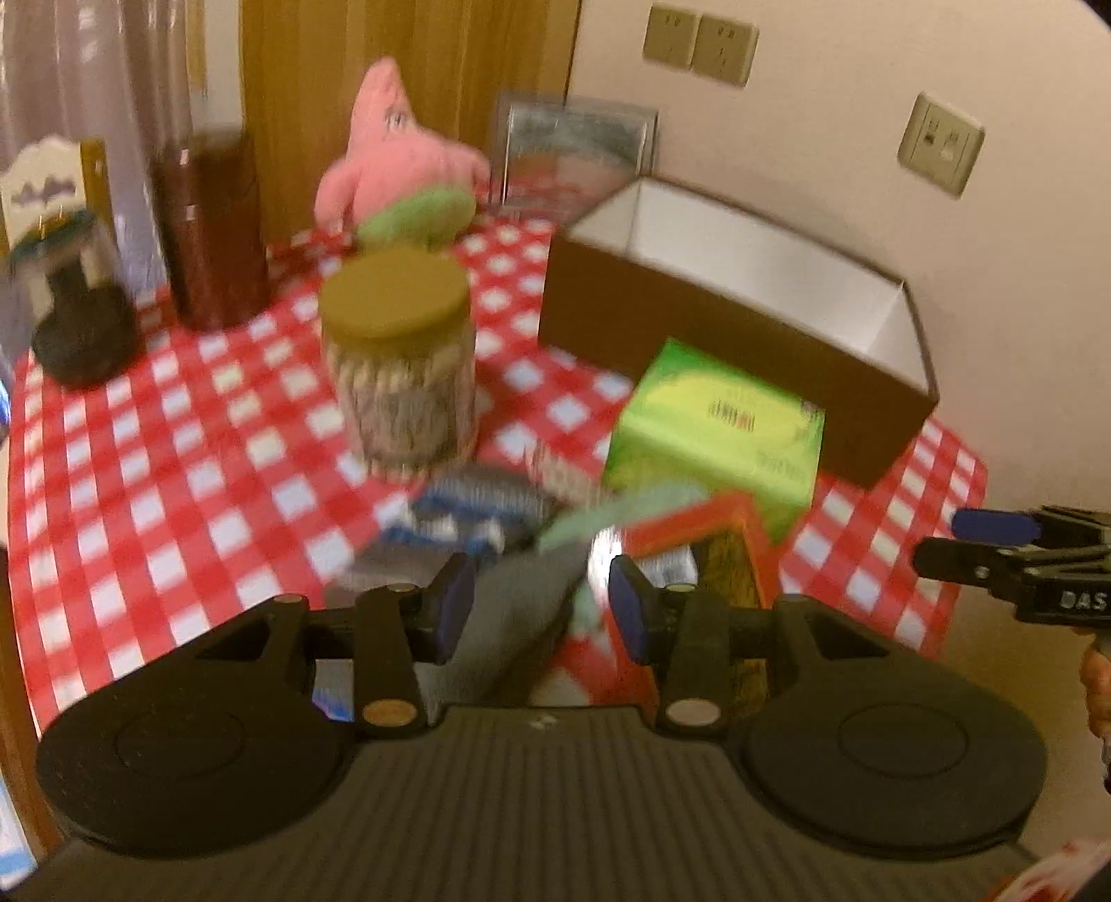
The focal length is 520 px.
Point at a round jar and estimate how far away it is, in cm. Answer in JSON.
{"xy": [395, 311], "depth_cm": 27.2}
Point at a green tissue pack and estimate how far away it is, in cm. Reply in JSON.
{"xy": [700, 418], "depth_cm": 31.5}
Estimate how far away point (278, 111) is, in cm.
45.3
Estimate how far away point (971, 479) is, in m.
0.43
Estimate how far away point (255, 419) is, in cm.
37.6
